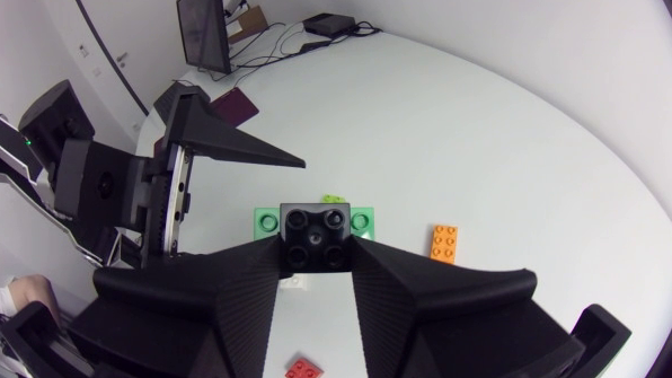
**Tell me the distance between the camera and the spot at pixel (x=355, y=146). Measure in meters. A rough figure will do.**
0.46

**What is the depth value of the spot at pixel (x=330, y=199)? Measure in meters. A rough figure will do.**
0.38

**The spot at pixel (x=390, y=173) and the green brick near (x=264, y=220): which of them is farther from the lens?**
spot at pixel (x=390, y=173)

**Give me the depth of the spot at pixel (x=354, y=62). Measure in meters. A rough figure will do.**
0.67

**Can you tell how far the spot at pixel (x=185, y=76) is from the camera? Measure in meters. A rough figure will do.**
1.10

